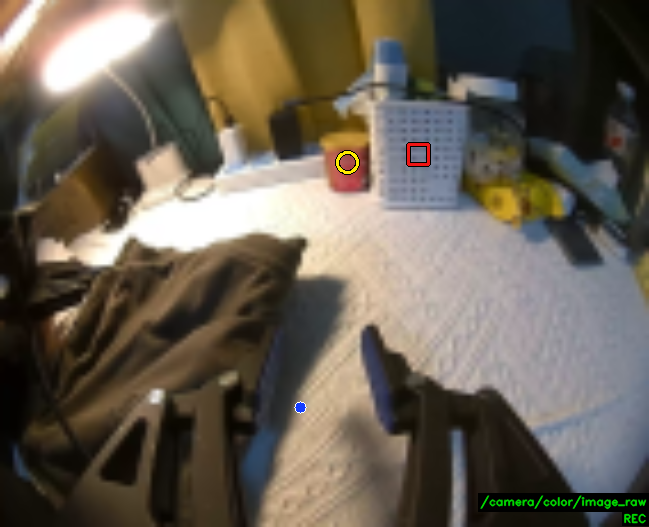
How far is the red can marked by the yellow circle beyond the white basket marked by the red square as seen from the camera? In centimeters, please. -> 5.3cm
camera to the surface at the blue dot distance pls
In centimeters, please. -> 13.5cm
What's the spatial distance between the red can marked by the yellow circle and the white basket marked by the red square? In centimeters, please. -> 8.2cm
